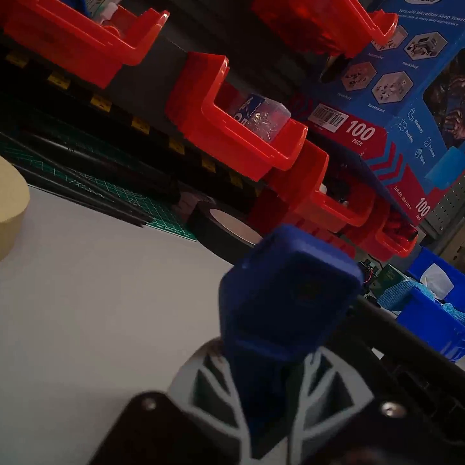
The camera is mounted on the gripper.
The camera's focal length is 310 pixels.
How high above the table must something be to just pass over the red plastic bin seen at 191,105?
It reaches 0.147m.
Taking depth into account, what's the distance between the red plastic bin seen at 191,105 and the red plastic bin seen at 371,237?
Around 0.281m, point to point.
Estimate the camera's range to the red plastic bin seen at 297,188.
That's 0.342m.
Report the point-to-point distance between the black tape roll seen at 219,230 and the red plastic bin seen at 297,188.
Around 0.100m, point to point.
